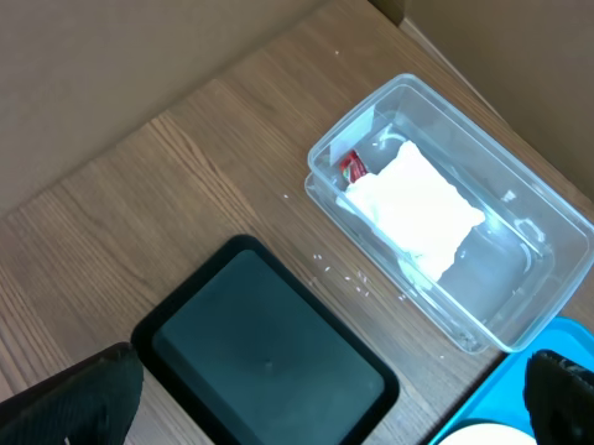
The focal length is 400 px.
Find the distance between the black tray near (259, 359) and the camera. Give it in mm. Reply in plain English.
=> I'd estimate 483 mm.
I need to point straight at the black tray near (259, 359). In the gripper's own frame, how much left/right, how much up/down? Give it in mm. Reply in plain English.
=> The gripper should go 92 mm left and 286 mm down.
